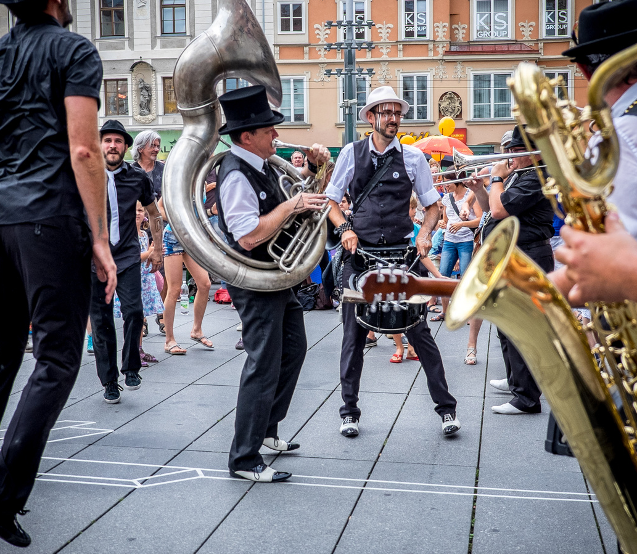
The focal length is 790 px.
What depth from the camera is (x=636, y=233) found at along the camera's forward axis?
201 centimetres

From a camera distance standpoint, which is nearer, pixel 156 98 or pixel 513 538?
pixel 513 538

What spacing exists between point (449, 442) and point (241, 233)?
5.80 feet

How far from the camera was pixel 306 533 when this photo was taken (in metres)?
3.28

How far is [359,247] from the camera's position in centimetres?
515

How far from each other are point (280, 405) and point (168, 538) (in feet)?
4.21

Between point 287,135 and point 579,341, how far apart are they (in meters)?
30.8

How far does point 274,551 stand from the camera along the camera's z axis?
3.08m

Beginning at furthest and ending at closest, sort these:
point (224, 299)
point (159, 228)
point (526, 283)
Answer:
point (224, 299)
point (159, 228)
point (526, 283)

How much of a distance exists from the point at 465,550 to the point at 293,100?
2955 cm

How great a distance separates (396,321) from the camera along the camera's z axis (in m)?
4.89

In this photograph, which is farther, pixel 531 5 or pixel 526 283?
pixel 531 5

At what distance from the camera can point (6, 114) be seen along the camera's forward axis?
2963 mm

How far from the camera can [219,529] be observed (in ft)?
10.8

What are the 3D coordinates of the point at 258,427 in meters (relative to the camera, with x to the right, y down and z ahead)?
(-0.31, 0.76, 3.98)

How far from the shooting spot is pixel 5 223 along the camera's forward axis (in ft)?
9.43

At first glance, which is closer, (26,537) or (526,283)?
(526,283)

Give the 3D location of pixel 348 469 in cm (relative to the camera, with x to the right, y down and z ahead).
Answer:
(16, 101, 414)

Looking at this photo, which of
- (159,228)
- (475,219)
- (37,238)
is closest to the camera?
(37,238)

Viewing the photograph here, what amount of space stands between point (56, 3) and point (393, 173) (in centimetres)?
267

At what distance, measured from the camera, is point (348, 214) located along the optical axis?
17.3 ft

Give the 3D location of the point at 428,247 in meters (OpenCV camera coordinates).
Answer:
(0.77, -0.21, 5.49)

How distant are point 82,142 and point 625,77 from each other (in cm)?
186
